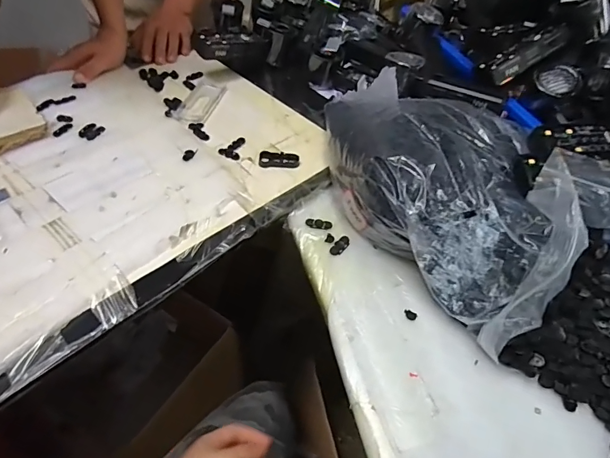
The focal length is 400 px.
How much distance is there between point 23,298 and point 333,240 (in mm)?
304

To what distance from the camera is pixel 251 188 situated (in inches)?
18.79

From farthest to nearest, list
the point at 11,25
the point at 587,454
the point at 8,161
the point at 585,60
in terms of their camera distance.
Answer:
1. the point at 11,25
2. the point at 585,60
3. the point at 8,161
4. the point at 587,454

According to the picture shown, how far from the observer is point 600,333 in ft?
1.27

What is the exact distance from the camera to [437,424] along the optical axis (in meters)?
0.33

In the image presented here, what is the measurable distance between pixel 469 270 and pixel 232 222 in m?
0.24

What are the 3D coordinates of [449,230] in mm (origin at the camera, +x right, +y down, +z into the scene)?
(132, 1, 374)

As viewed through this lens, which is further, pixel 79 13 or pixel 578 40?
pixel 79 13

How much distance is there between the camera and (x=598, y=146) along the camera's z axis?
45.1cm

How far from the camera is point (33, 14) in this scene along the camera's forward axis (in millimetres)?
808

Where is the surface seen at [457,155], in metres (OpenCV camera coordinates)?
(0.152, -0.074, 0.410)

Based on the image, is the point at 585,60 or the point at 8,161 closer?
the point at 8,161

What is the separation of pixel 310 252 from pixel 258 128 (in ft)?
0.73

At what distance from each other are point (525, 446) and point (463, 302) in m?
0.12

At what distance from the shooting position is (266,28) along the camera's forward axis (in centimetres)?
64.4

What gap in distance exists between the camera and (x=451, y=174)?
0.40 metres

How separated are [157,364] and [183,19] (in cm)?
84.4

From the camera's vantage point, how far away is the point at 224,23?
2.329ft

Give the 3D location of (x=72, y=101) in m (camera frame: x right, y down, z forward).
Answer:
(-0.339, -0.186, 0.565)

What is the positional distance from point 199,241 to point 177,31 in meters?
0.48

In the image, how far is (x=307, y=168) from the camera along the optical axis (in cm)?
51.3

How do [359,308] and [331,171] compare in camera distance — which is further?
[331,171]

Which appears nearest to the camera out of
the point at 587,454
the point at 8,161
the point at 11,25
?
the point at 587,454
